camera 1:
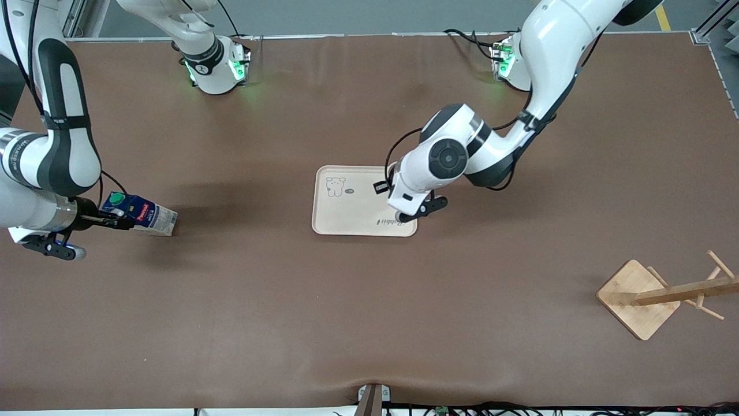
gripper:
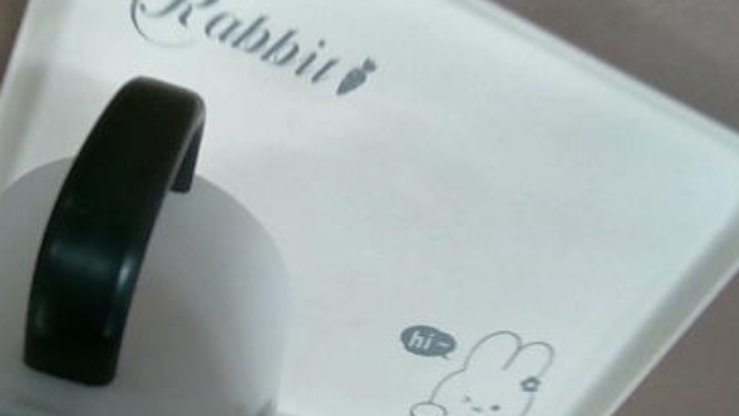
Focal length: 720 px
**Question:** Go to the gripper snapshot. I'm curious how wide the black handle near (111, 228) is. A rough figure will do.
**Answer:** 16 millimeters

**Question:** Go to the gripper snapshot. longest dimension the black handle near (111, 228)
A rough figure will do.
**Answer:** 57 millimeters

